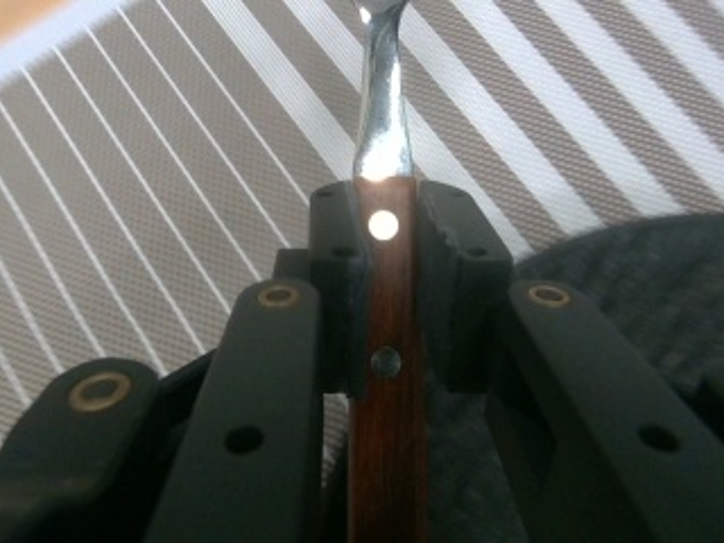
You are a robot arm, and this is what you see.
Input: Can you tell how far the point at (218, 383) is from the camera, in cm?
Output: 6.1cm.
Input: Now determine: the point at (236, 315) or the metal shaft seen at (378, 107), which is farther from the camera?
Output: The metal shaft seen at (378, 107).
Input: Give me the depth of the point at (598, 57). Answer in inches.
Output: 6.2in.
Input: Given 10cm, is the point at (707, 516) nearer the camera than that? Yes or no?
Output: Yes.
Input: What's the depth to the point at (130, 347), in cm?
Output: 14.0cm.
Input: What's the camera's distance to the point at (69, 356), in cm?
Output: 14.0cm.
